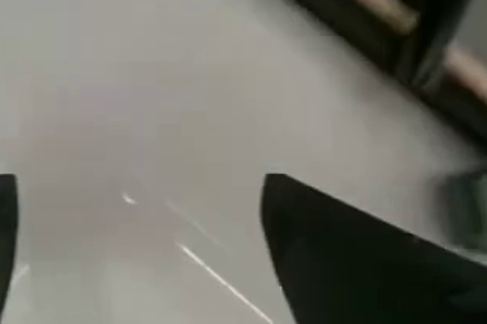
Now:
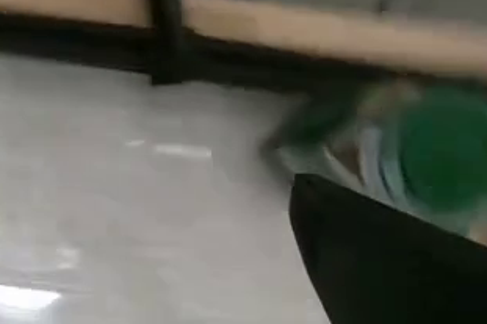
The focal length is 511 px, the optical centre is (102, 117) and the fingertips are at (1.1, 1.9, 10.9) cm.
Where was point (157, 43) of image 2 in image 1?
[413, 49]
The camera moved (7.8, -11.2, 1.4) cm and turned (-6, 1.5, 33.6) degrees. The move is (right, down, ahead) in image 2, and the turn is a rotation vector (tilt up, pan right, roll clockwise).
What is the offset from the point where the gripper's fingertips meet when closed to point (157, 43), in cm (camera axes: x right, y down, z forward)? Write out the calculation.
In image 1: (413, 49)
Lens distortion: small
Corrected for the turn = (413, 49) rotated by (6, -1.5, -33.6) degrees = (300, -165)
Disparity in y = -165 - 43 = -208 px
Pixels from centre = -165 - 117 = -282 px
Depth = (focal length * move down - pixels from centre * move ahead) / disparity = (511 * (-11.2) - (-282) * 1.4) / (-208) = (-5723.2 - (-394.8)) / (-208) = -5328.4 / (-208) = 25.6 cm
Right of the camera = (x - centre x) * depth / focal length = (157 - 102) * 25.6 / 511 = 2.8 cm
Down from the camera = (y - centre y) * depth / focal length = (43 - 117) * 25.6 / 511 = -3.7 cm
Offset = (right, down, depth) - fingertips = (2.8, -3.7, 25.6) - (1.1, 1.9, 10.9) = (1.7, -5.6, 14.7) cm
Between the fingers? no
